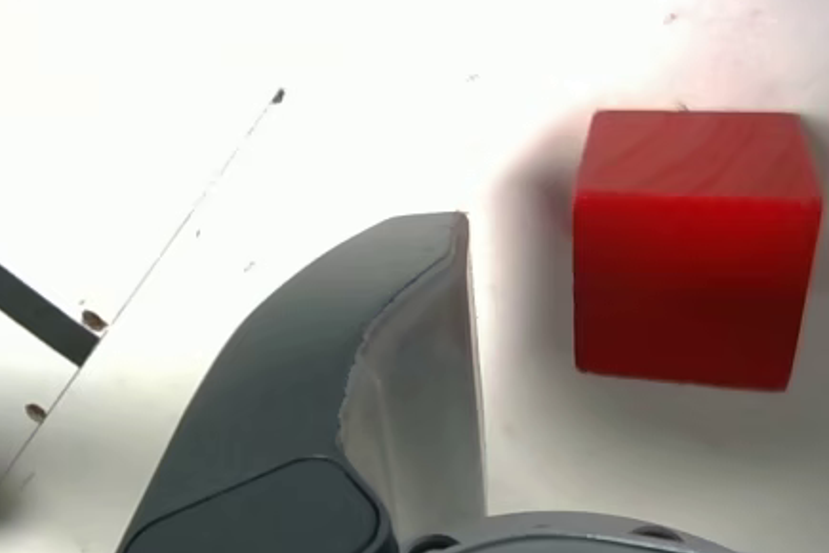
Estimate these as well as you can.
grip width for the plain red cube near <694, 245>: 39 millimeters
